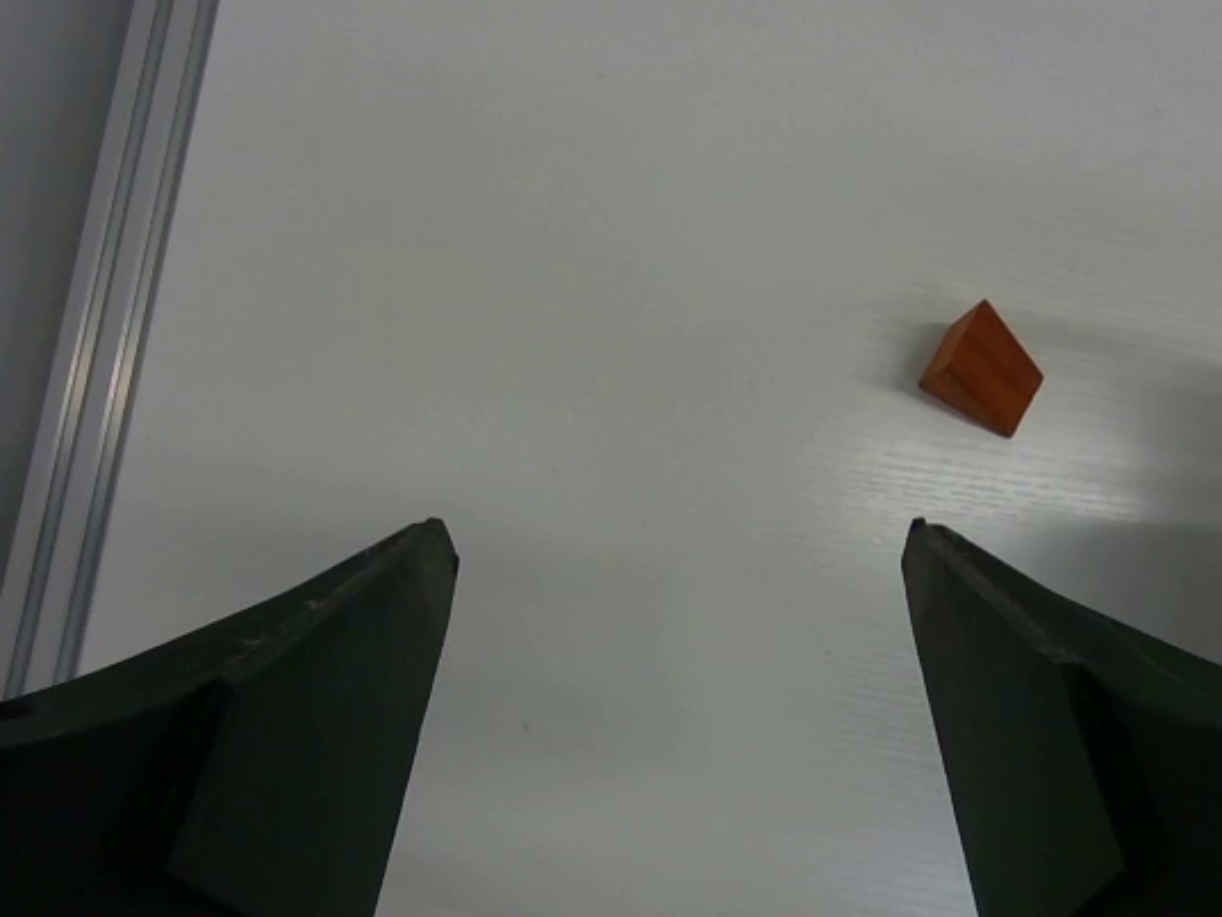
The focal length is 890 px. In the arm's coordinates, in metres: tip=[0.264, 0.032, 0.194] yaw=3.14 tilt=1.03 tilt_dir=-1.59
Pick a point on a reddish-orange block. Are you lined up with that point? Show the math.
Reddish-orange block: pixel (981, 372)
Spot straight below the gripper: (688, 558)
Offset right in the picture ≈ 0.107 m
Offset up in the picture ≈ 0.065 m
Picture right, in the arm's axes = (cos(yaw), sin(yaw)) = (cos(3.14), sin(3.14)) = (-1.000, 0.002)
Picture up, in the arm's axes = (-sin(yaw), cos(yaw)) = (-0.002, -1.000)
Move = offset right × picture right + offset up × picture up = 0.107 × (-1.000, 0.002) + 0.065 × (-0.002, -1.000) = (-0.107, -0.065) m
Target = tip + move = (0.264, 0.032) + (-0.107, -0.065) = (0.157, -0.033) m
Distance to move = √((-0.107)² + (-0.065)²) = 0.125 m
Lined up (within 0.02 m)? 0.125 ≥ 0.02, so no
